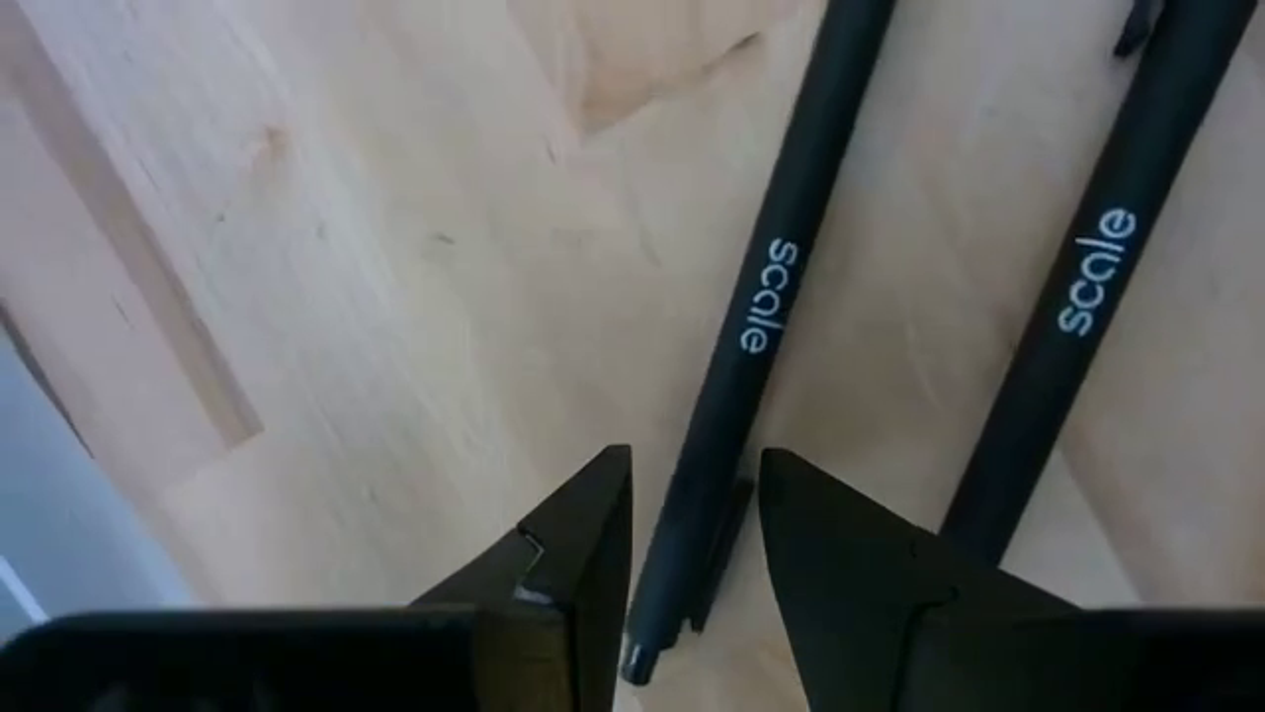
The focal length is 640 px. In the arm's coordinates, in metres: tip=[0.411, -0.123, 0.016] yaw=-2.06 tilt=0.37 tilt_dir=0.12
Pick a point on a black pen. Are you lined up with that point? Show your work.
Black pen: pixel (1192, 42)
Where the gripper would land: (697, 472)
Error right in the image ≈ 0.069 m
Error up in the image ≈ 0.063 m
Image right, in the arm's axes = (cos(yaw), sin(yaw)) = (cos(-2.06), sin(-2.06)) = (-0.470, -0.883)
Image up, in the arm's axes = (-sin(yaw), cos(yaw)) = (0.883, -0.470)
Move = error right × image right + error up × image up = 0.069 × (-0.470, -0.883) + 0.063 × (0.883, -0.470) = (0.023, -0.091) m
Goal = tip + move = (0.411, -0.123) + (0.023, -0.091) = (0.434, -0.214) m
Length of the move = √(0.023² + (-0.091)²) = 0.094 m
Lined up (within 0.02 m)? 0.094 ≥ 0.02, so no
